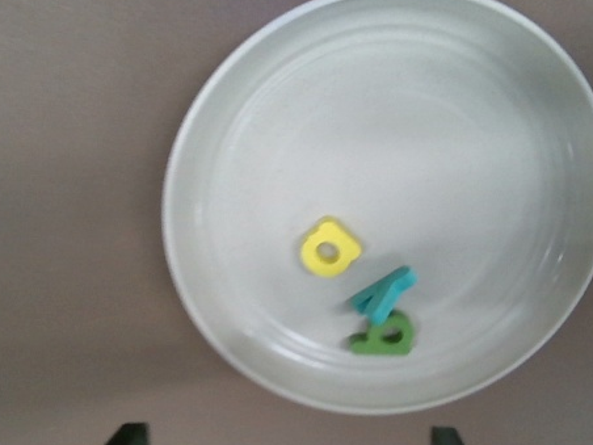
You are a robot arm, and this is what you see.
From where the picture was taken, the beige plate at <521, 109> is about 22 centimetres away.
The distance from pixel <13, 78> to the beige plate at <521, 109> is 22 centimetres.
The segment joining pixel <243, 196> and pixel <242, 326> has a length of 6 centimetres.
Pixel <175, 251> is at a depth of 23 centimetres.
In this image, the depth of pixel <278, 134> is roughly 23 centimetres.
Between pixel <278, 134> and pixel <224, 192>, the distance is 4 centimetres.
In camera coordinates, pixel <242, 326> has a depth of 25 centimetres.
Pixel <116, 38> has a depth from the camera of 22 centimetres.
